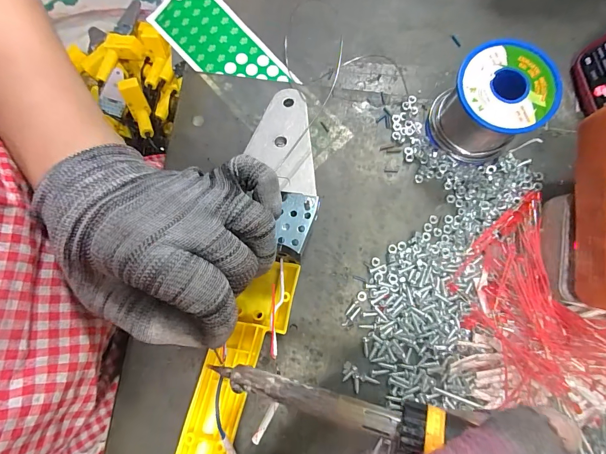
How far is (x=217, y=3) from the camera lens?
0.310m

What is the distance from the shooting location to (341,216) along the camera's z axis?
0.274m

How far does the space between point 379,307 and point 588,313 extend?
0.475 ft

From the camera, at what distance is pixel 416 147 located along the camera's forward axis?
0.918 ft

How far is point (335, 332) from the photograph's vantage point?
260 mm

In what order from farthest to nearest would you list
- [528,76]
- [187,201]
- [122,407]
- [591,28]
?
[591,28] > [122,407] > [528,76] > [187,201]

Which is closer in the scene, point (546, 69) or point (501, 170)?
point (546, 69)

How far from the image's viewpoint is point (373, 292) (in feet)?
0.853

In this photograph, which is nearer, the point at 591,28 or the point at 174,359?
the point at 174,359

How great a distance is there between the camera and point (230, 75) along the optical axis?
11.78 inches

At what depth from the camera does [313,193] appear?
0.826 feet

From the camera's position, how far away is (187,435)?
0.687ft

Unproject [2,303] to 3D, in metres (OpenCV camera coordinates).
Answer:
(-0.152, 0.039, 0.173)

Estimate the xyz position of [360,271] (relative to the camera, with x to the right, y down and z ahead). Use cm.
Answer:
(4.4, 3.5, 26.7)

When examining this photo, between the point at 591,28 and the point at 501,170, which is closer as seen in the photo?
the point at 501,170

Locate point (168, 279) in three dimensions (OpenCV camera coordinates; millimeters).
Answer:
(-58, 22, 147)

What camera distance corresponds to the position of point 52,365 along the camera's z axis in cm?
18.2

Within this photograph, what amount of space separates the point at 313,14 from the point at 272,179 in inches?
8.13

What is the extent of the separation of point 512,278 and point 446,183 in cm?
8.6

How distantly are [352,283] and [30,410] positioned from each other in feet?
0.665

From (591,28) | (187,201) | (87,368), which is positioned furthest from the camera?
(591,28)

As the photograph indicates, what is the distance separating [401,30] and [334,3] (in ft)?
0.217

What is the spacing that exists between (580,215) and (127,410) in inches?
13.33
